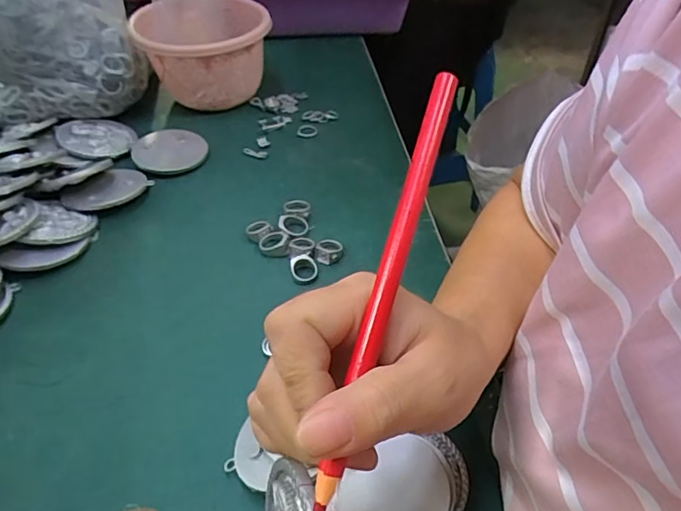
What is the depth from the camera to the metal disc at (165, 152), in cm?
52.7
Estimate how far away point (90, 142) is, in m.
0.52
